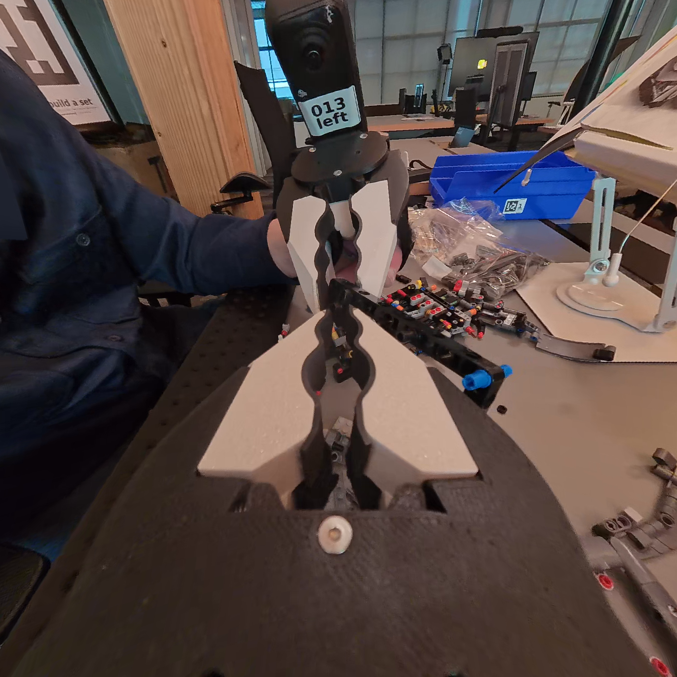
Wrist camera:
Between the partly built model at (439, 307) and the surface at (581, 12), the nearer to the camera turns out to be the partly built model at (439, 307).
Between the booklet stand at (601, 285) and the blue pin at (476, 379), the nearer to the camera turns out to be the blue pin.
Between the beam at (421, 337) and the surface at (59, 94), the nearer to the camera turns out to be the beam at (421, 337).
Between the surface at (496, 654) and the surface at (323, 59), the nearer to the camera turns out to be the surface at (496, 654).
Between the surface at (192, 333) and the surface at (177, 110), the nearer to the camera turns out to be the surface at (192, 333).
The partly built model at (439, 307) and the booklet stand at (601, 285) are 26 cm apart.
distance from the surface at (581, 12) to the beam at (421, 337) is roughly 839 cm
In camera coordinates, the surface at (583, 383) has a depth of 28 cm.
